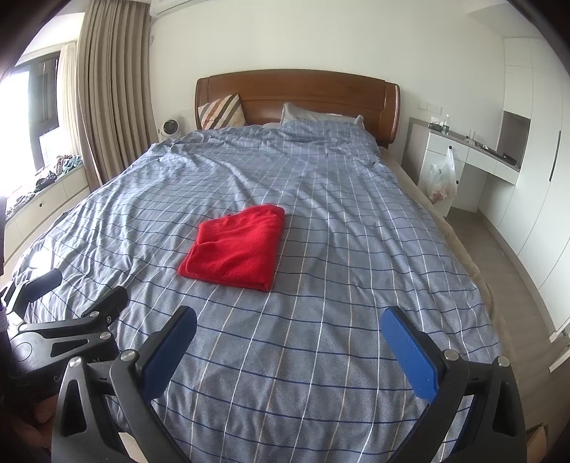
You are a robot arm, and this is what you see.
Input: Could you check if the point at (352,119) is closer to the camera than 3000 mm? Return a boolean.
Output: True
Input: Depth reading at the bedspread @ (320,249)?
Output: 464 mm.
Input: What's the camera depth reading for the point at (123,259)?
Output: 412 mm.
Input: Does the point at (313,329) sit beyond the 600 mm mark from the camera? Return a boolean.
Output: False
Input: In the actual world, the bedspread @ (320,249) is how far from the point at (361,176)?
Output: 528 mm.
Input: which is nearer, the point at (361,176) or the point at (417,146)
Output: The point at (361,176).
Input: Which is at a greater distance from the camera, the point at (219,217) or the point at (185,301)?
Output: The point at (219,217).
